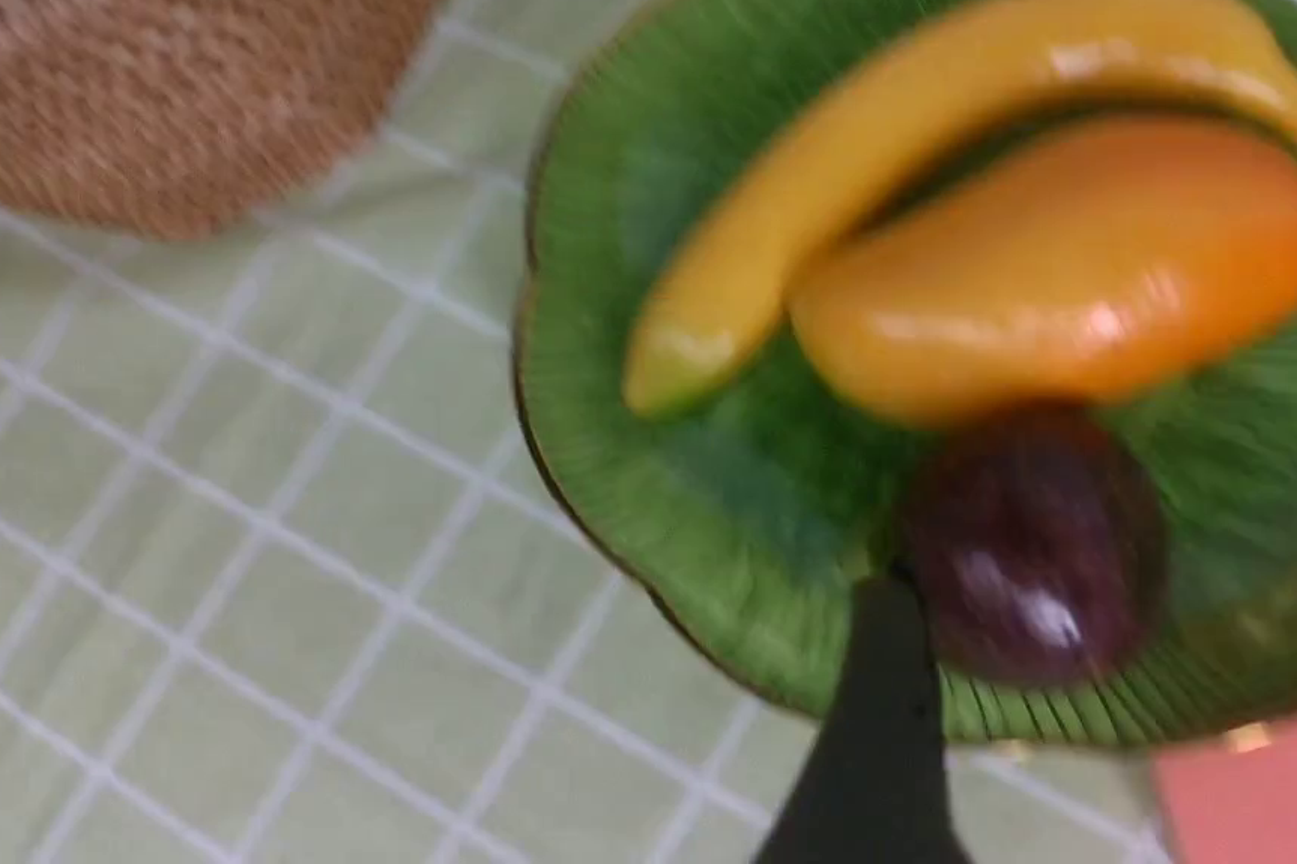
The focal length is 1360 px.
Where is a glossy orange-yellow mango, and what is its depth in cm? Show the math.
Position in the image: (1129, 250)
Endpoints: (1017, 153), (1120, 399)
Size in the image = sqrt((1120 - 1017)**2 + (399 - 153)**2) = 267 px
Actual size ~ 6.4 cm
Depth = focal length * actual size / size in the image = 1360 * 6.4 / 267 = 32.6 cm
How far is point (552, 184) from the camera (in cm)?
34.6
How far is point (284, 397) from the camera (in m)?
0.394
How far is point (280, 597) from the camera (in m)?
0.375
